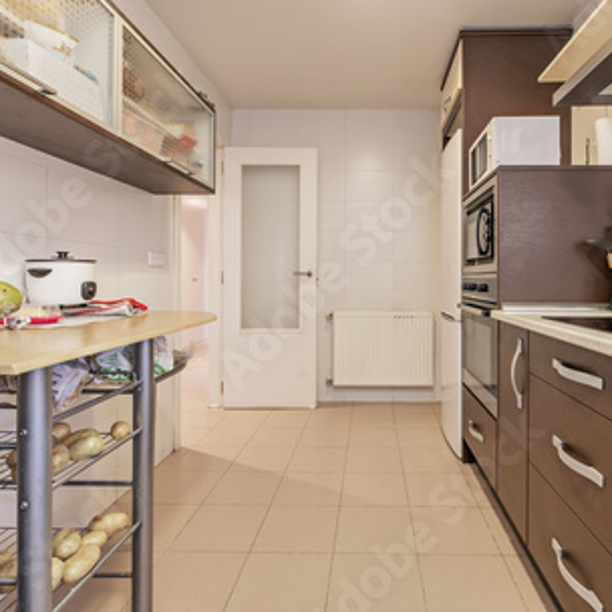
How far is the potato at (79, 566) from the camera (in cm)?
103.1
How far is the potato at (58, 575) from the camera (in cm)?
98.0
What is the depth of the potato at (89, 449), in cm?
108.8
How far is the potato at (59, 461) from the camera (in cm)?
102.9
